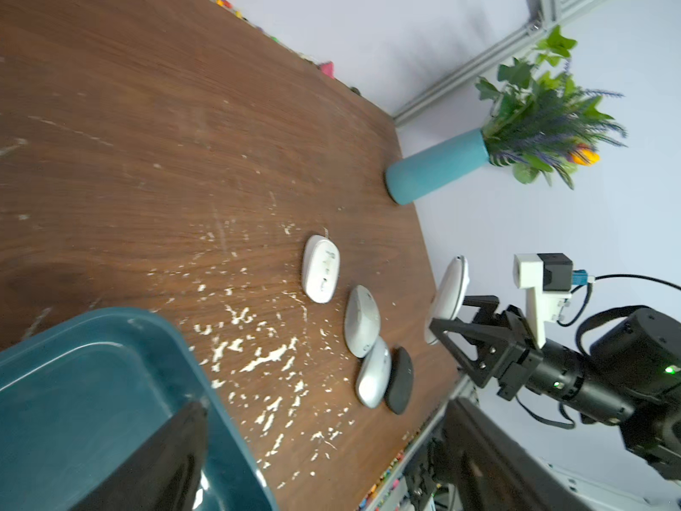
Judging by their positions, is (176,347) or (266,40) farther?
(266,40)

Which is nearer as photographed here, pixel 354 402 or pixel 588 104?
pixel 354 402

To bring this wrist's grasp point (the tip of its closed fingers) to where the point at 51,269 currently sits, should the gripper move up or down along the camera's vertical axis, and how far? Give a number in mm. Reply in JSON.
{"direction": "up", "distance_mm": 39}

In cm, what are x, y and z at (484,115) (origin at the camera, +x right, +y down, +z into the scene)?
(36.0, -33.0, 74.8)

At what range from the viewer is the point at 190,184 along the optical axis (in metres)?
0.308

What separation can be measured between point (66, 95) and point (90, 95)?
19 mm

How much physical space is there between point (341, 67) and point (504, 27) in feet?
1.250

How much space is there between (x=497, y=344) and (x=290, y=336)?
233mm

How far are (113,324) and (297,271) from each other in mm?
236

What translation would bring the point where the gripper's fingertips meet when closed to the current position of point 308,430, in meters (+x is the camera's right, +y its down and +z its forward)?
(-0.034, 0.155, 0.263)

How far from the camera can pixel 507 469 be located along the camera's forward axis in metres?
0.069

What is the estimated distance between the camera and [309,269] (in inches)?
15.71

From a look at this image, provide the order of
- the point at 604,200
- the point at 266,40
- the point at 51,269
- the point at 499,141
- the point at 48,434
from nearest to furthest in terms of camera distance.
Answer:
the point at 48,434, the point at 51,269, the point at 266,40, the point at 499,141, the point at 604,200

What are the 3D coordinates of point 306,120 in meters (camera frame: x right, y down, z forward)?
(-0.062, -0.225, 0.505)

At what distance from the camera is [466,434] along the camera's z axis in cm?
8.6

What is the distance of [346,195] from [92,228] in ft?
1.306

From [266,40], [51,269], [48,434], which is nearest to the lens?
[48,434]

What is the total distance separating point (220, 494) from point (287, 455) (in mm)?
88

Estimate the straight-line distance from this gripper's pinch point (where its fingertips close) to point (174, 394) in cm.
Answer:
20.6

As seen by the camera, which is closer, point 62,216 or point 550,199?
point 62,216

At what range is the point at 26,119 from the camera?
0.692 ft

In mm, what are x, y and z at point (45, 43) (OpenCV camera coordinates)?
(-260, -175, 231)

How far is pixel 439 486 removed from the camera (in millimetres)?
545

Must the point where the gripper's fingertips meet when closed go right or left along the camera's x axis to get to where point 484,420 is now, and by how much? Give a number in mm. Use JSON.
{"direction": "right", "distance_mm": 46}

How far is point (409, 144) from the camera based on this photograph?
0.848 meters

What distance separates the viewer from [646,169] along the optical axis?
0.599 metres

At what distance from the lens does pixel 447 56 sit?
0.704 metres
